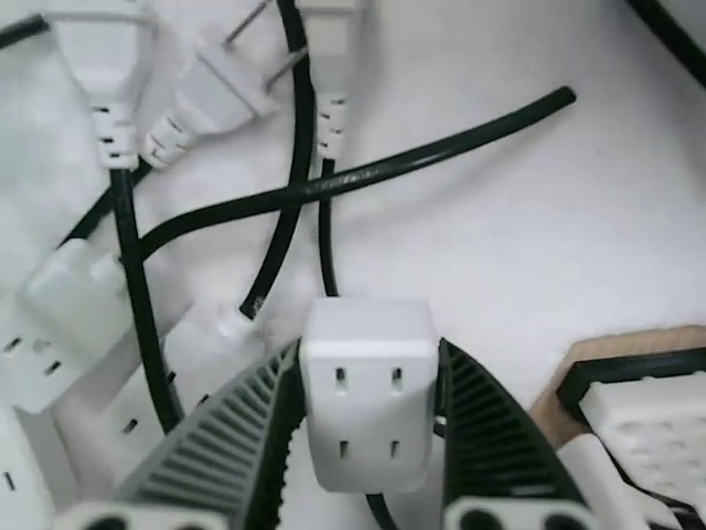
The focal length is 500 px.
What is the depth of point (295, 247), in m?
0.141
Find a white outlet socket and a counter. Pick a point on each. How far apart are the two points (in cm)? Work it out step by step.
White outlet socket: pixel (366, 414), depth ~ 11.5 cm
Counter: pixel (574, 221), depth ~ 13.8 cm
Offset across the image ~ 7.4 cm
Depth offset = 13.8 - 11.5 = 2.3 cm
Total distance = sqrt(offset across the image**2 + depth offset**2) = sqrt(7.4**2 + 2.3**2) = 7.7 cm
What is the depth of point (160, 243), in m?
0.131
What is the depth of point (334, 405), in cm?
11.4
